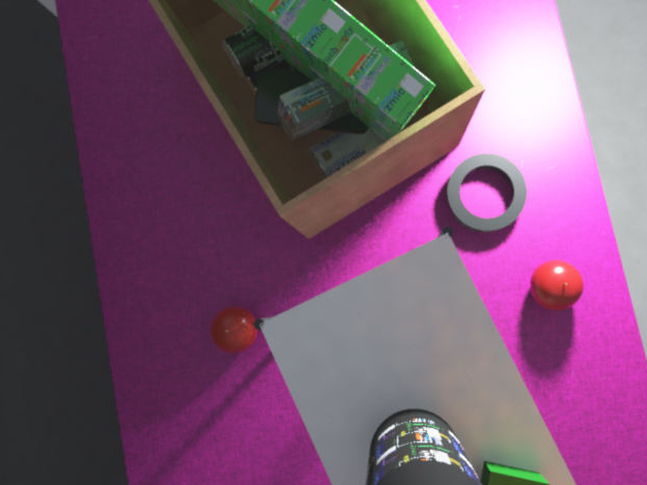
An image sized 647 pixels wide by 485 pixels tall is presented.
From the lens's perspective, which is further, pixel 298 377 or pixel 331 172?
pixel 331 172

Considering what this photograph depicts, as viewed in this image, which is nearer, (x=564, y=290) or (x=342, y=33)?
(x=342, y=33)

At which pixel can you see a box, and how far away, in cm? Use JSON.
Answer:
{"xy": [304, 26], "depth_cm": 53.7}

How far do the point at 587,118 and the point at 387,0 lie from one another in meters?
1.162

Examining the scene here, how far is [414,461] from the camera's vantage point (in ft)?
1.017

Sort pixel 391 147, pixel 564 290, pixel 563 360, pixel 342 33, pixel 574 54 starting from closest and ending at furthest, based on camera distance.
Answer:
pixel 342 33, pixel 391 147, pixel 564 290, pixel 563 360, pixel 574 54

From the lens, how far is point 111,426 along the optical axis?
1.088m

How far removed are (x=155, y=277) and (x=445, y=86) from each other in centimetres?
49.4

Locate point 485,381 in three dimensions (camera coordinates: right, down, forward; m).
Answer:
(0.136, 0.117, 0.454)

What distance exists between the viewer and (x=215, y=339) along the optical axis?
75.9cm

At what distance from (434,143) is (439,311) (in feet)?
0.972

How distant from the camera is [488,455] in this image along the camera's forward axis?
0.447 m

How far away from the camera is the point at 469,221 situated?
762 millimetres

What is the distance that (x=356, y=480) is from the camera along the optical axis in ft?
1.501

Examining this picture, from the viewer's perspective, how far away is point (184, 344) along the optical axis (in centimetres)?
81.5

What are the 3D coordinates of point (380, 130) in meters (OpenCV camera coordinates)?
(0.071, -0.141, 0.685)

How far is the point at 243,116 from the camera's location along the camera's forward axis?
838 mm

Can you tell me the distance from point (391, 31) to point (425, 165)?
19.1cm
